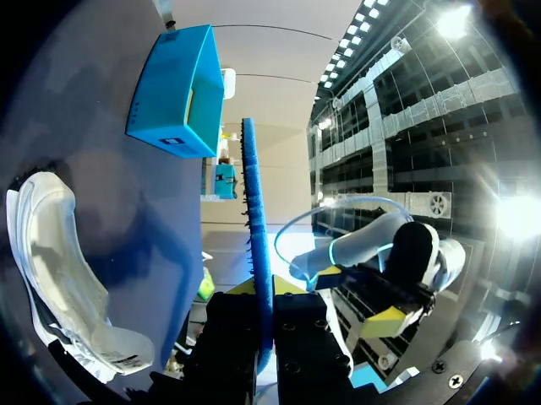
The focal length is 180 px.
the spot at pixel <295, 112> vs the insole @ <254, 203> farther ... the spot at pixel <295, 112>
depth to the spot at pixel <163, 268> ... 0.46 meters
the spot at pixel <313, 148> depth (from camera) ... 6.67 meters
